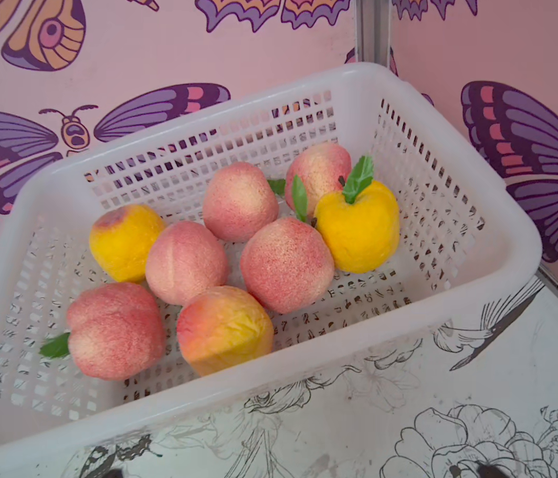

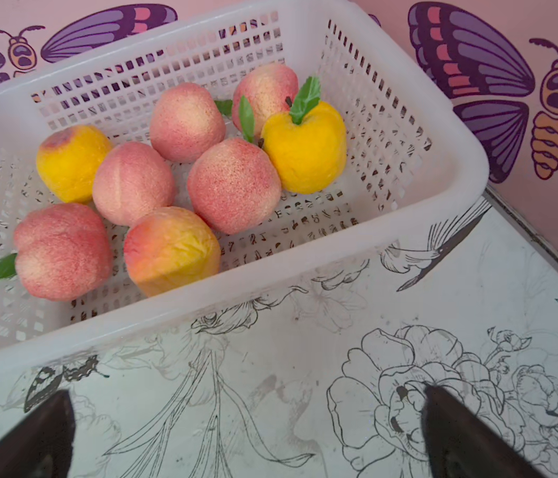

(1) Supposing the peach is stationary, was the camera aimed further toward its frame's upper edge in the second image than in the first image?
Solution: no
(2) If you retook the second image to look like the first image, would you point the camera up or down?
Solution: up
